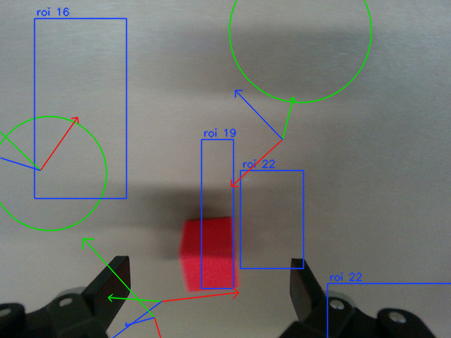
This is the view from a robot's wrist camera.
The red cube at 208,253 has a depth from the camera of 0.16 meters.
